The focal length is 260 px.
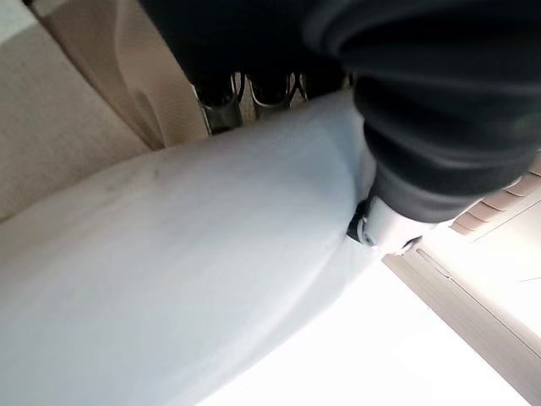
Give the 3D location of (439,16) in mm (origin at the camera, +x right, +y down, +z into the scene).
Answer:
(67, -83, 108)

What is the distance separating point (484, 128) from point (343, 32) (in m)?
0.086

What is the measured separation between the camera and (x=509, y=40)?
0.101 metres

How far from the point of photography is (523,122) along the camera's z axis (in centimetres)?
12.7

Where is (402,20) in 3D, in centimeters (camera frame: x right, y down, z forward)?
(5.5, -8.7, 11.7)

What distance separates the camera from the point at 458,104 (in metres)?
0.129

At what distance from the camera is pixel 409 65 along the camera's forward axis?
12.3 centimetres

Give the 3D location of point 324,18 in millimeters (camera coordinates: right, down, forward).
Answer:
(25, -104, 138)

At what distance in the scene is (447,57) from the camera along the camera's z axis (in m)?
0.112

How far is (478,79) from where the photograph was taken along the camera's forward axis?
0.357ft

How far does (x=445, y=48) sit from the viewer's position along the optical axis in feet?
0.365

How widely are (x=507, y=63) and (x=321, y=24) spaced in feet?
0.288

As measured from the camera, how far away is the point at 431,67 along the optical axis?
11.6 cm

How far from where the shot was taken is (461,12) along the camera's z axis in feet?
0.338
